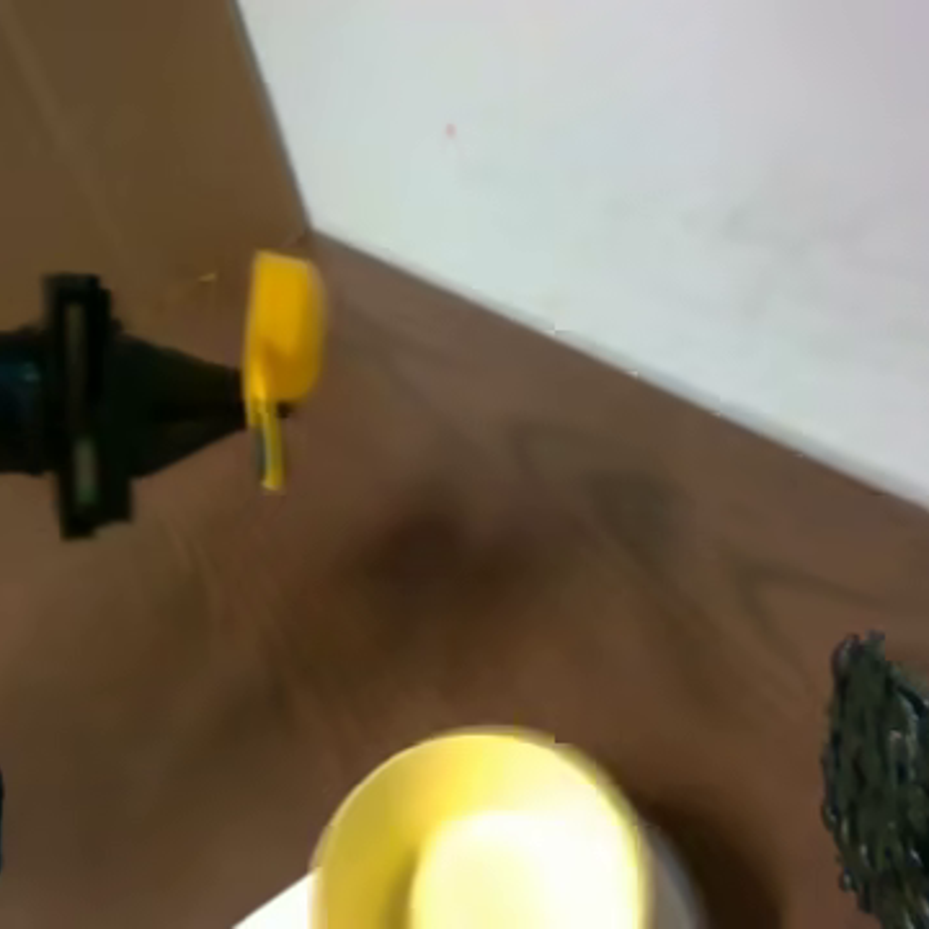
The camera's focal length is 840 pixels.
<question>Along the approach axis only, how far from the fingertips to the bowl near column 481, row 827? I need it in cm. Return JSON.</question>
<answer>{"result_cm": 17.9}</answer>
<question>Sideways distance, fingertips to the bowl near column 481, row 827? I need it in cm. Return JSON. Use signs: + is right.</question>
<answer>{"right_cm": 4.0}</answer>
